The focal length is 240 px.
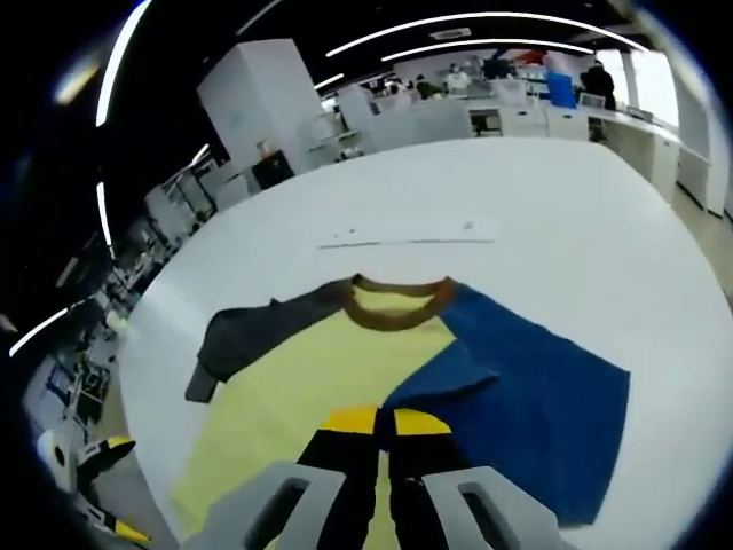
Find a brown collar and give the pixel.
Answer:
[395, 304]

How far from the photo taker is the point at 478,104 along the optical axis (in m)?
1.497

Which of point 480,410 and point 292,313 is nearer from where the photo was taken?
point 480,410

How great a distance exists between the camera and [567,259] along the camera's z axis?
225mm

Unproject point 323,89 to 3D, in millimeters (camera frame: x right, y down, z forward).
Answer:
(-1289, -4731, 4021)

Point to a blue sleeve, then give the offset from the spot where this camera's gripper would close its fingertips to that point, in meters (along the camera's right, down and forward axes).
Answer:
(540, 401), offset (0.109, 0.024, 0.012)

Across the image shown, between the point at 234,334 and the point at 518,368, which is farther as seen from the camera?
the point at 234,334

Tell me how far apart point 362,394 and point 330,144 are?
2.949 metres

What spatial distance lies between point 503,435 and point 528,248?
0.737ft

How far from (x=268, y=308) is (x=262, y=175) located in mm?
2525

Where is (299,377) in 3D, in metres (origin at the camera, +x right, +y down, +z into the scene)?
(-0.084, 0.087, 0.235)

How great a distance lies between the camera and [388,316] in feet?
0.829

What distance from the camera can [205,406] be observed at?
0.251 m

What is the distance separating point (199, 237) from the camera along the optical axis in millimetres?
1136

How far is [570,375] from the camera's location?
0.472ft

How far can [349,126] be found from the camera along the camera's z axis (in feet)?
6.198

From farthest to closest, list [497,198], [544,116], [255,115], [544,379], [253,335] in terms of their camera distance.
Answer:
[255,115] → [544,116] → [497,198] → [253,335] → [544,379]

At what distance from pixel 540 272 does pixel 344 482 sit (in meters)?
0.271

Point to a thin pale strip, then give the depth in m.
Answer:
(414,238), 0.346 m

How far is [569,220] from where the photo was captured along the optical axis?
0.265 metres
